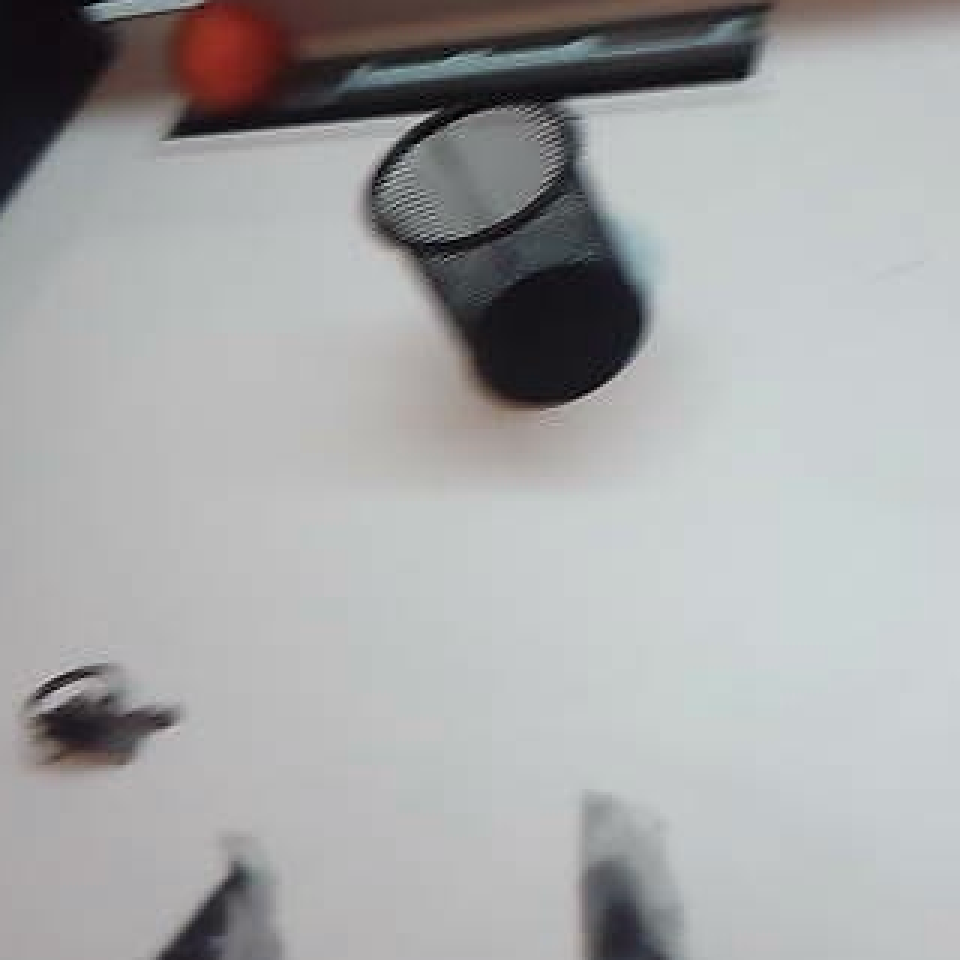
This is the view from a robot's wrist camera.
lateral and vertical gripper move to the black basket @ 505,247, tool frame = 1.9 cm left, 15.0 cm down.
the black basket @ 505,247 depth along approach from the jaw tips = 39.1 cm.
